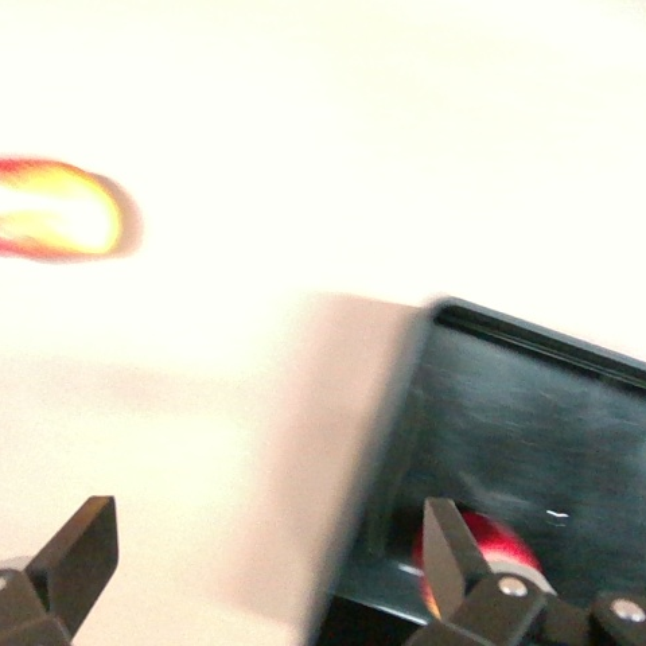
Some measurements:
- Is the box at (568,417) leftwards compared to the claw? (Y/N)
- N
- The box at (568,417) — how far ahead of the fingertips along the approach axis?
- ~7.8 in
